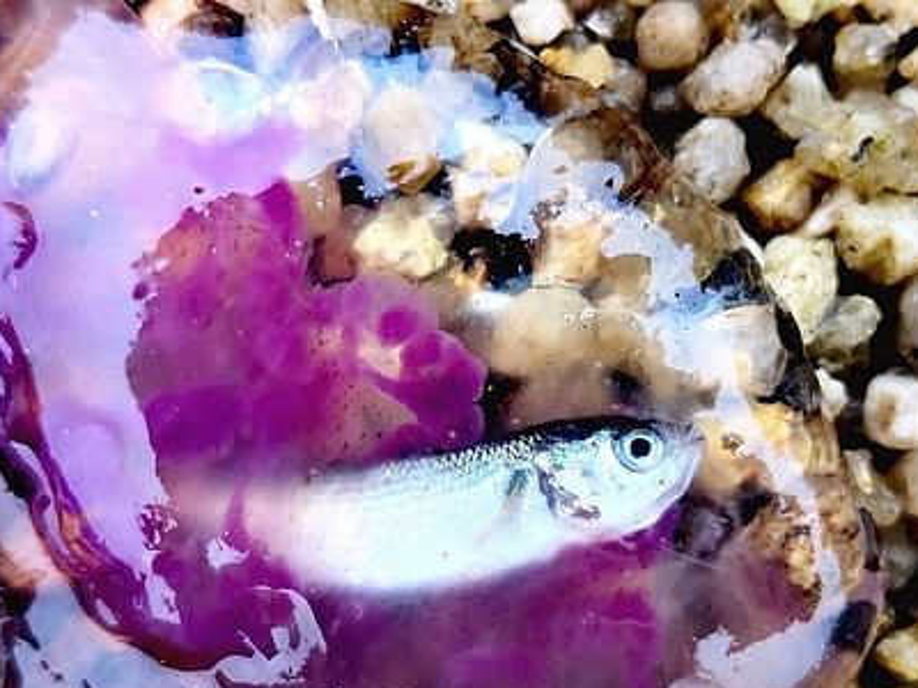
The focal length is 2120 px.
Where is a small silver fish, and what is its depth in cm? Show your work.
Pixel: (473, 505)
Edge pixels: (267, 546), (698, 459)
Apparent size = √((698 - 267)² + (546 - 459)²) = 440 px
True size ≈ 2.6 cm
Depth = focal length · true size / apparent size = 2120 · 2.6 / 440 = 12.5 cm
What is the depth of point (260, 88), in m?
0.125
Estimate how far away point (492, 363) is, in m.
0.123
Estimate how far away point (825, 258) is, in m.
0.136
